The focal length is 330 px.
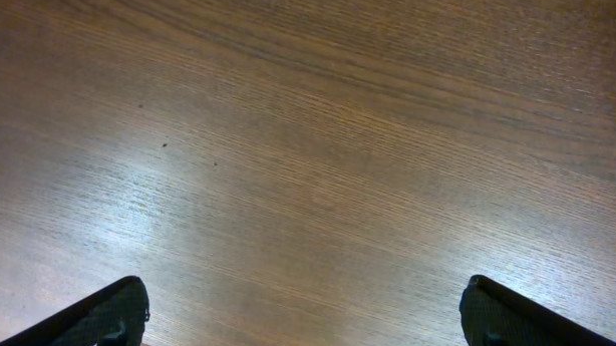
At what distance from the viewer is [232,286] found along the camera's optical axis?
28.6cm

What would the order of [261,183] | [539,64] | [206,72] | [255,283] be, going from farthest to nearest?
1. [255,283]
2. [261,183]
3. [206,72]
4. [539,64]

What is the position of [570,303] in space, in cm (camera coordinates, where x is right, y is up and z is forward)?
(19.9, -9.9, 24.2)

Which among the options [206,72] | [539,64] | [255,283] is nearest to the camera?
[539,64]

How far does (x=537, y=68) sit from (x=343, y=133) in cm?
12.3

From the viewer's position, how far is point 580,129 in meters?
0.201

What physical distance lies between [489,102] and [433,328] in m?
0.186

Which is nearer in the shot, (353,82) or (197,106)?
(353,82)

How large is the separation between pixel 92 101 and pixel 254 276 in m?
0.187

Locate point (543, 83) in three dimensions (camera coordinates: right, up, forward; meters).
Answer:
(0.143, 0.054, 0.196)

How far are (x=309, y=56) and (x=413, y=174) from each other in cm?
10.7

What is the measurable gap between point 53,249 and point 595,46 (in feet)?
1.463

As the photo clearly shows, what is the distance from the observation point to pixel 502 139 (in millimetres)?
211

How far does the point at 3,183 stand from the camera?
0.286 metres

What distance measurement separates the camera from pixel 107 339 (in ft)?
0.255

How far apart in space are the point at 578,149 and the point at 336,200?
16.0 centimetres

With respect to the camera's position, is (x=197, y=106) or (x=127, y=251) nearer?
(x=197, y=106)

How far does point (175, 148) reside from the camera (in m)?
0.249

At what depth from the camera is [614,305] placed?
0.237 meters

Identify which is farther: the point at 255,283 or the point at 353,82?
the point at 255,283

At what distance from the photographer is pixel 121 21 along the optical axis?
8.77 inches

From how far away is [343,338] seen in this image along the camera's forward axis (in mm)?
287

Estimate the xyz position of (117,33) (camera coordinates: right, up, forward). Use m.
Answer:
(-0.132, 0.097, 0.226)
